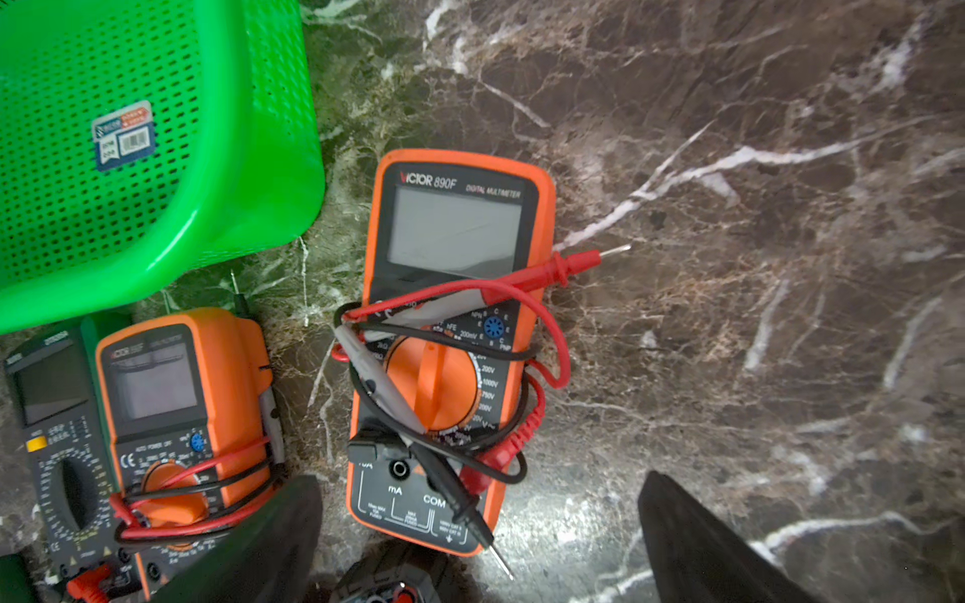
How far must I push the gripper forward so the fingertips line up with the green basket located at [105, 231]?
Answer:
6.6 in
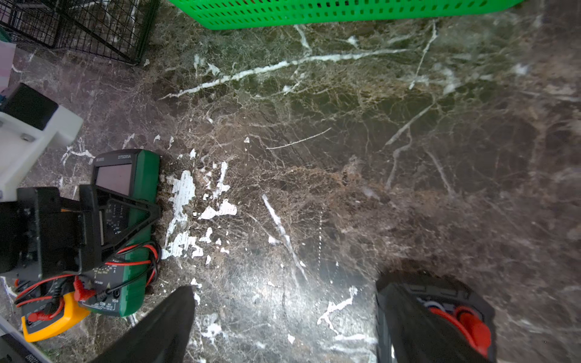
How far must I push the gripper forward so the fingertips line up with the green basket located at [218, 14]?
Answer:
7.1 in
